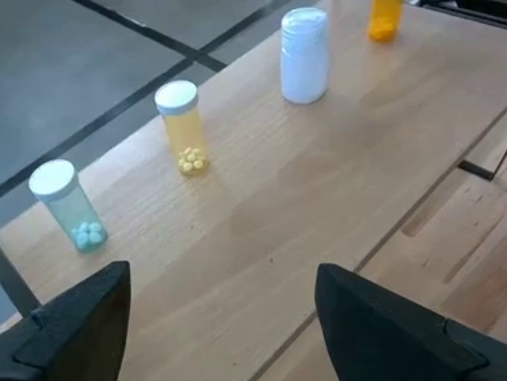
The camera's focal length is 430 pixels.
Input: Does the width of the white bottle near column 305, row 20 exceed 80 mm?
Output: Nope
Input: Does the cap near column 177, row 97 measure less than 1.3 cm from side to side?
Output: Nope
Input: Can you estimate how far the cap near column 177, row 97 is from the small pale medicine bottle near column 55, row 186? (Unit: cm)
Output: 9.0 cm
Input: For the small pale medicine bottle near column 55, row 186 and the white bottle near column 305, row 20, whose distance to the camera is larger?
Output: The white bottle
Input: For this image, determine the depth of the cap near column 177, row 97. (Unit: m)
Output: 0.260 m
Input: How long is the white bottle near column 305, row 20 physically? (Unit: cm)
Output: 6.5 cm
